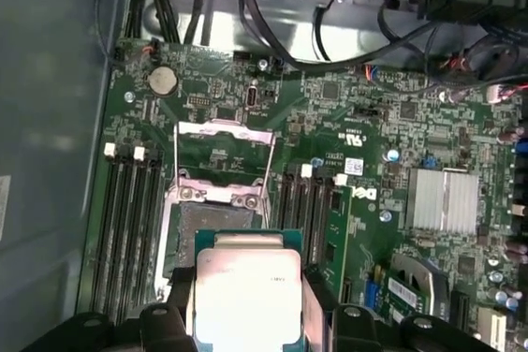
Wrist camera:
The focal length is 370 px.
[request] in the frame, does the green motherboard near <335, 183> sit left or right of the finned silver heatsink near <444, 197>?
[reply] left
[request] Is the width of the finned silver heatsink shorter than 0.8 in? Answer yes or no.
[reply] no
